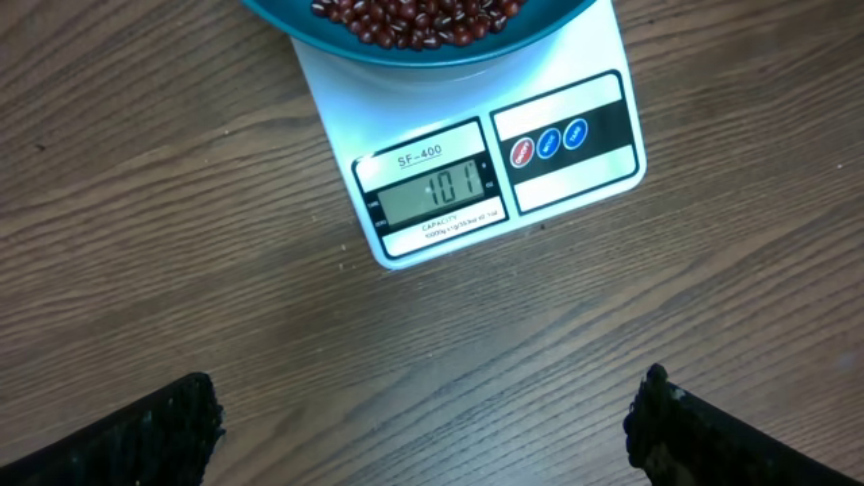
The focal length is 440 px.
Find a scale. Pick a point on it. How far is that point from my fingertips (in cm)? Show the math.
Where the fingertips would meet: pixel (429, 399), depth ≈ 9.5 cm
Scale: pixel (483, 146), depth ≈ 22.2 cm
Forward = object depth − fingertip depth = 22.2 − 9.5 = 12.7 cm
Right of the fingertips ≈ 2.6 cm
Down from the fingertips ≈ -8.3 cm
Distance = √(forward² + right² + down²) = √(12.7² + 2.6² + (-8.3)²) = 15.4 cm
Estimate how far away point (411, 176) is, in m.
0.224
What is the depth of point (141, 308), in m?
0.248
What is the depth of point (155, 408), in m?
0.076
